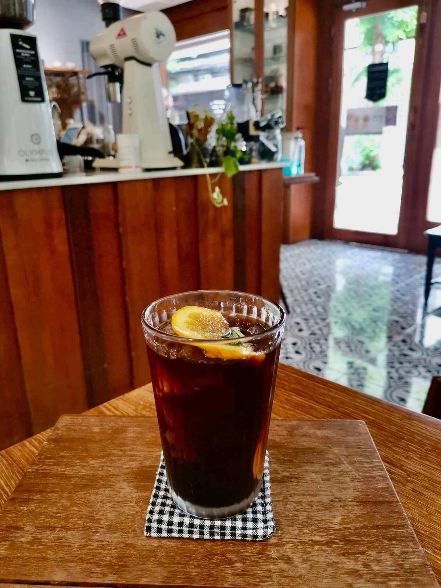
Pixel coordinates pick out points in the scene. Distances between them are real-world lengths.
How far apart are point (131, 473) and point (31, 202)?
1138 mm

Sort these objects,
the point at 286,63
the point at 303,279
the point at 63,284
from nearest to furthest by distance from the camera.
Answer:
the point at 63,284 < the point at 303,279 < the point at 286,63

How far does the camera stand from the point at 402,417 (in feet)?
2.16

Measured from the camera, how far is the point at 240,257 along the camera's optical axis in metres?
2.29

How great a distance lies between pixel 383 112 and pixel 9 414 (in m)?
4.62

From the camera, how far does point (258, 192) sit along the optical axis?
2.29m

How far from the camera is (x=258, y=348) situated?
414 mm

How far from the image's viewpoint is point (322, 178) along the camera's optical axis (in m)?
5.32

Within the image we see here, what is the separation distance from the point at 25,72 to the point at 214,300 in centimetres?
115

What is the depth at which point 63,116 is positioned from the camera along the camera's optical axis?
5.07 m

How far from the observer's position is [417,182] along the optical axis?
458 centimetres

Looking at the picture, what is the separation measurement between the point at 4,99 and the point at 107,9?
815 millimetres

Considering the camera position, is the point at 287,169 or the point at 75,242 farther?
the point at 287,169

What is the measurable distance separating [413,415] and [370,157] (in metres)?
4.78

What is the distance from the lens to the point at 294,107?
4914 millimetres

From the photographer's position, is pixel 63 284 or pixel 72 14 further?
pixel 72 14

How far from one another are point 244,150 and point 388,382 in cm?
136

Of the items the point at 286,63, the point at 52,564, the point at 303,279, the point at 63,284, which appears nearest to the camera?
the point at 52,564

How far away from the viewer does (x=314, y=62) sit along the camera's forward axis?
503 cm

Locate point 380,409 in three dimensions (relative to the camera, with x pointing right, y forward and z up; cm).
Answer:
(24, 68, -18)

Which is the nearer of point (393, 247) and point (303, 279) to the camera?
point (303, 279)

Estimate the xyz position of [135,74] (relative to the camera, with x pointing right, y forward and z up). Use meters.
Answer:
(-0.33, 1.75, 0.86)

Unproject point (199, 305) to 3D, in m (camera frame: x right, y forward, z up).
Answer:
(-0.03, 0.53, -0.01)
